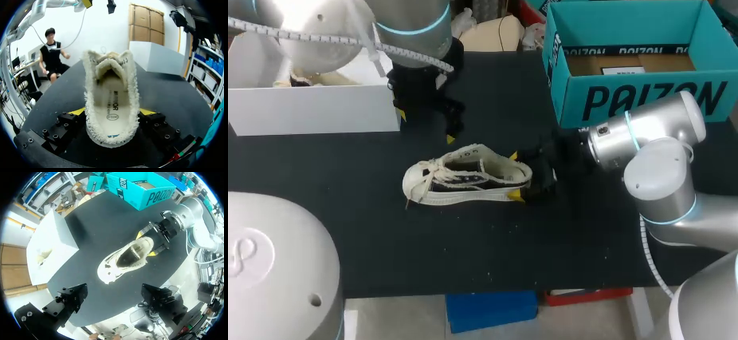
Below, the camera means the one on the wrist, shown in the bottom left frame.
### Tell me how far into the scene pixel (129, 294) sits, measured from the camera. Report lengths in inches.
12.0in

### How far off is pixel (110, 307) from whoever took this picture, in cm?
30.0cm

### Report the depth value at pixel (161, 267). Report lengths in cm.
31.1cm

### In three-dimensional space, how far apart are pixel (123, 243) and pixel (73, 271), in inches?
12.1in

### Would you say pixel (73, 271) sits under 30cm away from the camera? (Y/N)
N

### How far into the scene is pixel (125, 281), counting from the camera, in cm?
32.4cm

